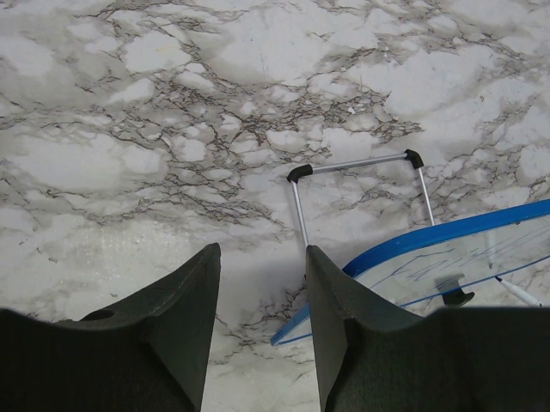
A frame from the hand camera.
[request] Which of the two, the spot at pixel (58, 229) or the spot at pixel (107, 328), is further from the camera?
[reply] The spot at pixel (58, 229).
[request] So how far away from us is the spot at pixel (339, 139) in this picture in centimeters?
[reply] 34.8cm.
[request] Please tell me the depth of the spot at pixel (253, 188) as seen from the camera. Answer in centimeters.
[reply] 31.6cm.
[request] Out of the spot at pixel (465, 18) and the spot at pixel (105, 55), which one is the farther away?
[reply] The spot at pixel (465, 18).
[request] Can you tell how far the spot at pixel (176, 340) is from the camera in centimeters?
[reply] 8.7cm.
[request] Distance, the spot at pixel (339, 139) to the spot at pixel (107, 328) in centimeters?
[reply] 31.7cm.
